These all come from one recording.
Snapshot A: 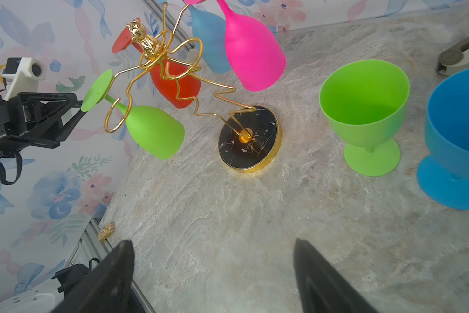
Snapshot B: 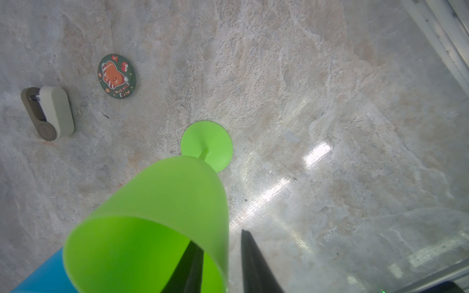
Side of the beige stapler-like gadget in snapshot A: right.
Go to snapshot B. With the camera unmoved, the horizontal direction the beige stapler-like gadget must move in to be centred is right.
